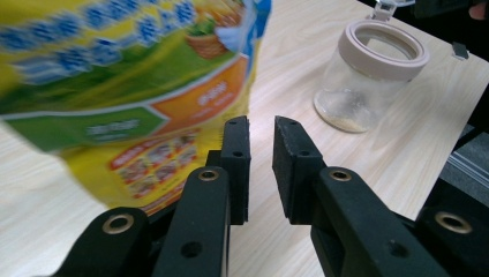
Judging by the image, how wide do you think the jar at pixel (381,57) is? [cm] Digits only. 7.6
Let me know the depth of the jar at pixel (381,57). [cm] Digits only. 21.5
